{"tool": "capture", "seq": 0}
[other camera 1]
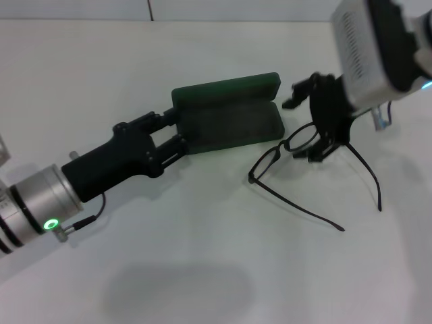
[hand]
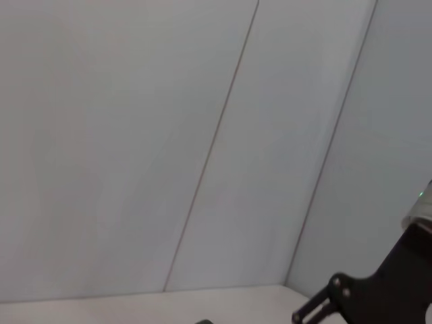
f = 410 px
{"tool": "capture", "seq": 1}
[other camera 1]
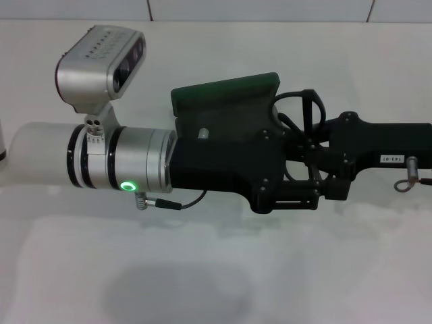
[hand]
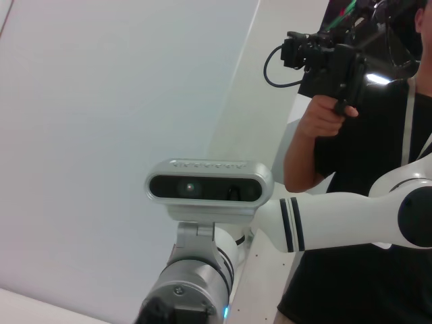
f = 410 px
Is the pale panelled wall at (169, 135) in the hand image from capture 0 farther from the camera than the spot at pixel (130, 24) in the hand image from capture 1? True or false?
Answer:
False.
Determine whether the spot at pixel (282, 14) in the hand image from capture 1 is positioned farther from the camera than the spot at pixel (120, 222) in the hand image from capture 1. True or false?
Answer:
True.
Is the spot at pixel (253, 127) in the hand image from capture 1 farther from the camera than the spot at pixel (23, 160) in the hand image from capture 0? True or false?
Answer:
True.
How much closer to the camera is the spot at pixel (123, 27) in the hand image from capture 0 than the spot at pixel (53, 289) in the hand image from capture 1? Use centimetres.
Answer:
25.2 cm.
